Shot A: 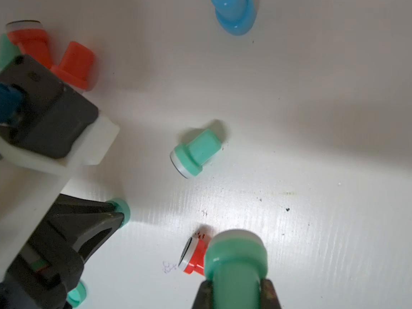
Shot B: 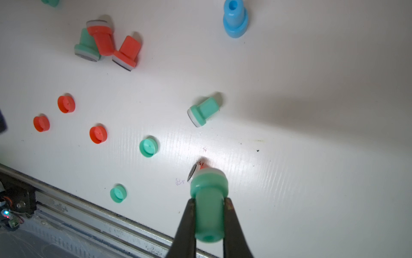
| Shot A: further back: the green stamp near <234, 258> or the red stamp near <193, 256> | red stamp |
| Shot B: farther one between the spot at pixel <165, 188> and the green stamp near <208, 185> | spot at pixel <165, 188> |
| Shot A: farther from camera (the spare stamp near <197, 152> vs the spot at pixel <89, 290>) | spot at pixel <89, 290> |
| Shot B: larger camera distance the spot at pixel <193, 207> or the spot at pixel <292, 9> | spot at pixel <292, 9> |
